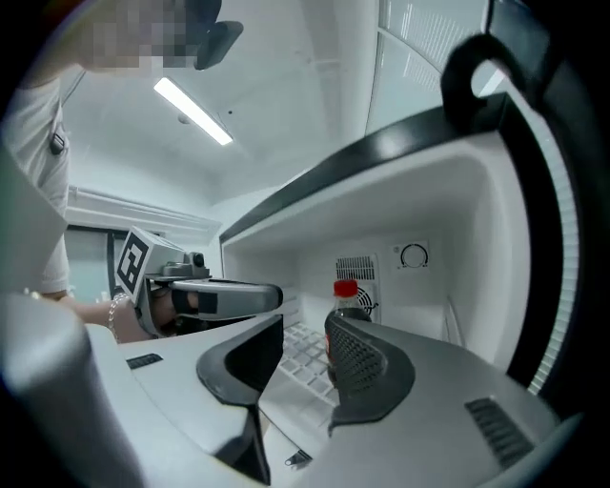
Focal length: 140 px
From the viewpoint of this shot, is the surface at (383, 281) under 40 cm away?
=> yes
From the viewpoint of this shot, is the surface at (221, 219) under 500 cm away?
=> yes
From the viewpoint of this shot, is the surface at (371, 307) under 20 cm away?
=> no
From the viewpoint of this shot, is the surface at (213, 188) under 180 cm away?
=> no
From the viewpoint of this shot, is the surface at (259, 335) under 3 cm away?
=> no
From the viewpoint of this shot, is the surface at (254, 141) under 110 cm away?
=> no
